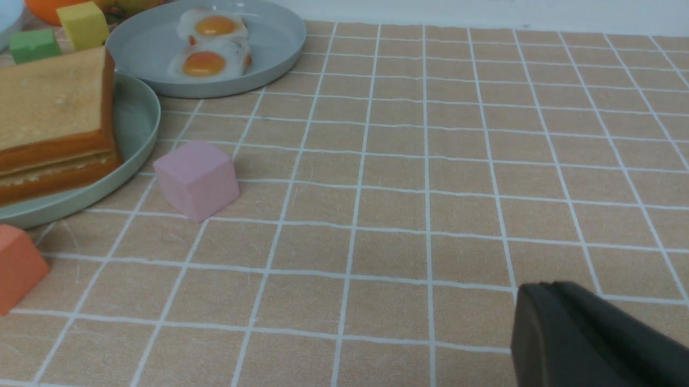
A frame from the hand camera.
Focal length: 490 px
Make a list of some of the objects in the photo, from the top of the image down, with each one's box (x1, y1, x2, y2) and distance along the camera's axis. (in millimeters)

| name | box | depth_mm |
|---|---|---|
| gray plate | [107, 0, 307, 99] | 479 |
| yellow cube | [57, 1, 110, 51] | 468 |
| fried egg | [176, 8, 249, 45] | 505 |
| green cube | [10, 28, 61, 64] | 419 |
| fried egg | [168, 36, 252, 81] | 447 |
| toast sandwich | [0, 47, 123, 206] | 309 |
| gray plate | [0, 73, 161, 229] | 399 |
| purple cube | [153, 141, 240, 223] | 298 |
| orange cube | [0, 225, 50, 316] | 268 |

